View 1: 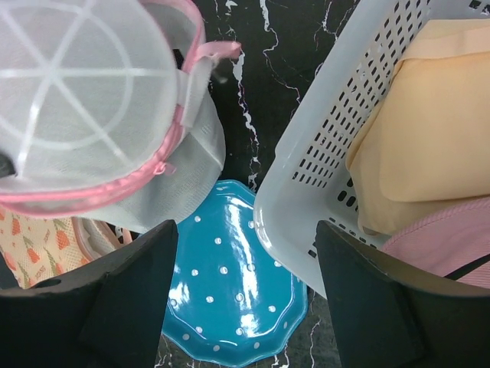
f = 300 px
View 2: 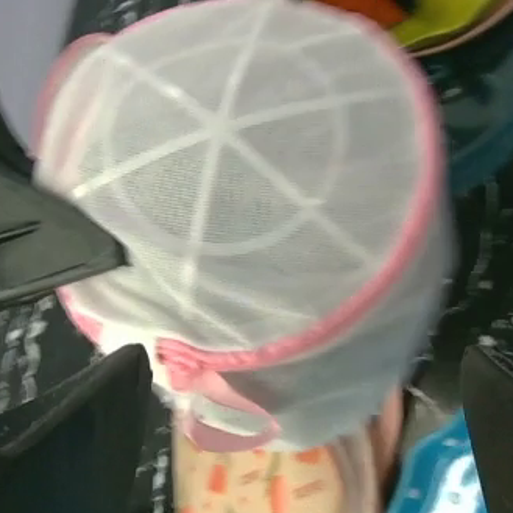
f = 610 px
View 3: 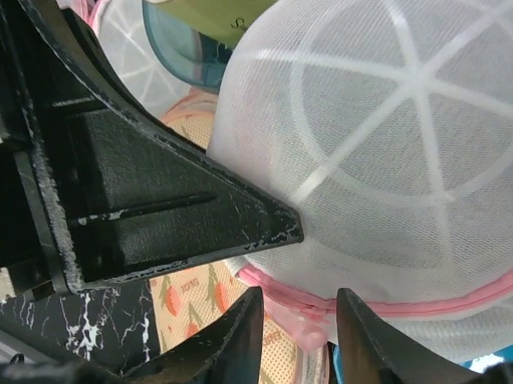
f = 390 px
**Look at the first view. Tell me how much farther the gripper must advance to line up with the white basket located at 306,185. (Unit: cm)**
Roughly 7.3 centimeters ahead of the tips.

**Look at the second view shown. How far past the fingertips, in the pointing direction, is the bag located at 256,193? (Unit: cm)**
8.0 centimeters.

